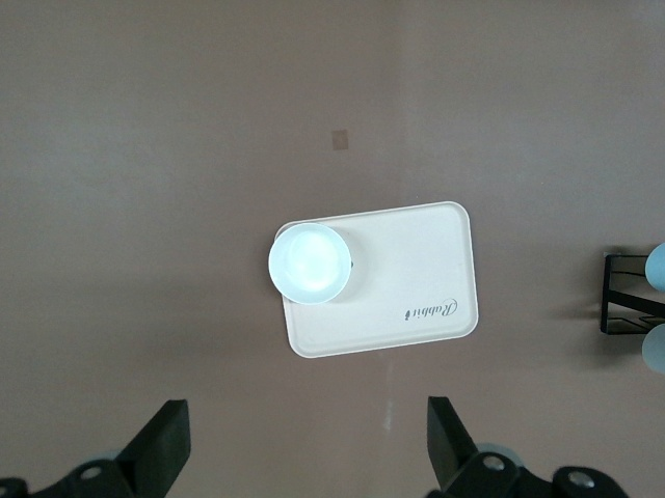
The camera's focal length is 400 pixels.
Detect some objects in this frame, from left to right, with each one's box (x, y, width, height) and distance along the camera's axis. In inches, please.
1. light blue bowl: [268, 222, 84, 83]; 24.3 in
2. white rectangular tray: [277, 202, 201, 156]; 25.3 in
3. black metal rack: [601, 254, 64, 81]; 25.7 in

